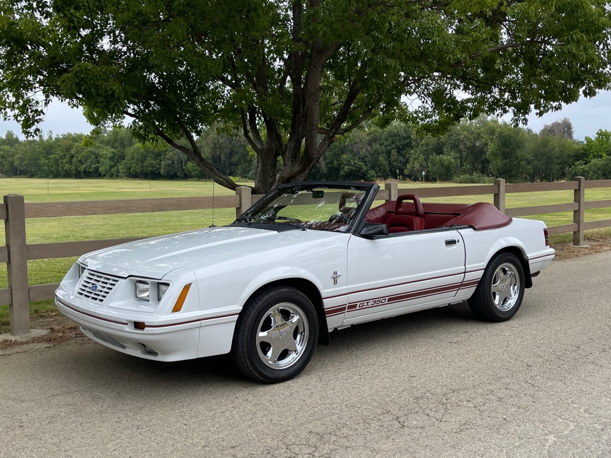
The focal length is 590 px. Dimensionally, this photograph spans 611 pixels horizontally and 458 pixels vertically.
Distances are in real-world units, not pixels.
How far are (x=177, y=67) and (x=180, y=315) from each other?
6.80m

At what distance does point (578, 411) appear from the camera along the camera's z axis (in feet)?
12.9

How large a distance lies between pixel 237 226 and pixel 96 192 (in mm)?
64647

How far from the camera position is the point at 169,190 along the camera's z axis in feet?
204

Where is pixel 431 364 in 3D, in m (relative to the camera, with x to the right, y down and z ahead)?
(1.08, 1.16, 4.98)

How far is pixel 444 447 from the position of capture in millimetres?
3430

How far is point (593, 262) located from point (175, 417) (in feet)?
29.3

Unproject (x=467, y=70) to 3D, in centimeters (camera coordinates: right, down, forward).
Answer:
(344, -337, 1240)

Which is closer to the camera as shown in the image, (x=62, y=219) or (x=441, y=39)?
(x=441, y=39)

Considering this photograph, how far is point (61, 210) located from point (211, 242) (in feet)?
7.89

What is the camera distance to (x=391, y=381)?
15.1 ft

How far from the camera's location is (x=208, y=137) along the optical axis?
135 ft

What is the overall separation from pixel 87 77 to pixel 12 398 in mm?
5272

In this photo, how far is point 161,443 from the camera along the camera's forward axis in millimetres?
3557

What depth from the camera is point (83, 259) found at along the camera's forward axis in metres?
5.00

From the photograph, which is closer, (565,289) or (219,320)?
(219,320)

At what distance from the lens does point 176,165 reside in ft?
206

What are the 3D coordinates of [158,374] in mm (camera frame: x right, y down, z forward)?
(-1209, 1201, 4856)

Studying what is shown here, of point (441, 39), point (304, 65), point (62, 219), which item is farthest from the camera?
point (62, 219)

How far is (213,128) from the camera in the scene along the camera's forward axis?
17.3m

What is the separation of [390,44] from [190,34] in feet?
10.8

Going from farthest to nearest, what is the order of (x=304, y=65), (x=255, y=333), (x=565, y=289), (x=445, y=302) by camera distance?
(x=304, y=65)
(x=565, y=289)
(x=445, y=302)
(x=255, y=333)
